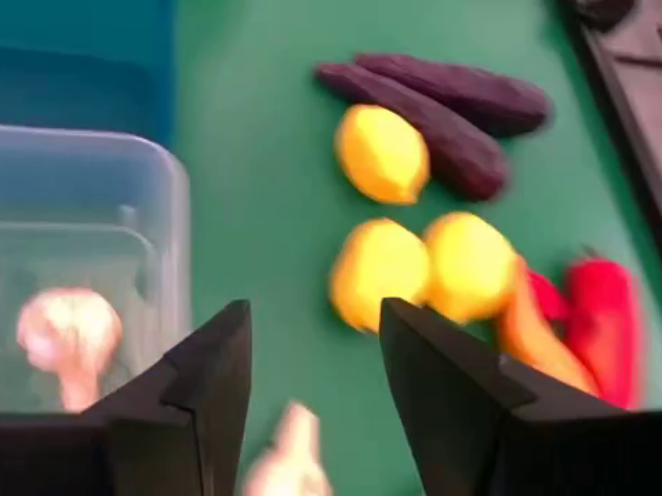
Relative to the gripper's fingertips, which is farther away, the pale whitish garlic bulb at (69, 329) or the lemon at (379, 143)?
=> lemon
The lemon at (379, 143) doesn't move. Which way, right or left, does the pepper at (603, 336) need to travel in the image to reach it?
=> left
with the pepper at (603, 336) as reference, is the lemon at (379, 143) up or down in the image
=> up
